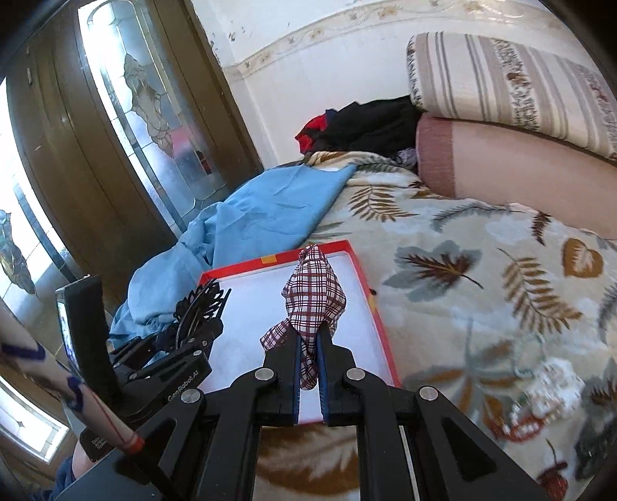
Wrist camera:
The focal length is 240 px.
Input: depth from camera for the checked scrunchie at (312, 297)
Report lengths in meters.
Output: It's roughly 0.122 m from the lens.
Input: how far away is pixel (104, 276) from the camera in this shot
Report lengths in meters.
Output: It's roughly 0.705 m from the lens.
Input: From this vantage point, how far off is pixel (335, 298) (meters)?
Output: 0.124 m.
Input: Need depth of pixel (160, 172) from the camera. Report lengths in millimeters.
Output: Pixel (160, 172) sits about 804 mm away.
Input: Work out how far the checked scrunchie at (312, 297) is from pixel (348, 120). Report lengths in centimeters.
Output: approx 72.6 cm
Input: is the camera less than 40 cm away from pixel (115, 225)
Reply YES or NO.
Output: NO
